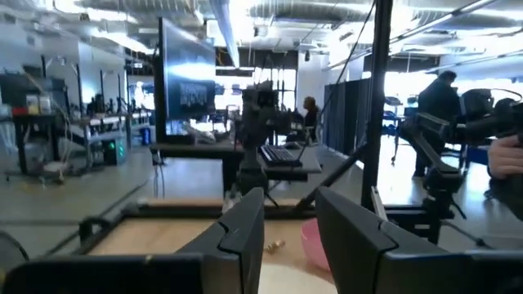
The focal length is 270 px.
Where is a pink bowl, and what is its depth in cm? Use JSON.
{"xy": [311, 252], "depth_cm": 53.7}
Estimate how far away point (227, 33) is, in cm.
440.9
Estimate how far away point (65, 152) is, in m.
4.450
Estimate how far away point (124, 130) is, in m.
5.301
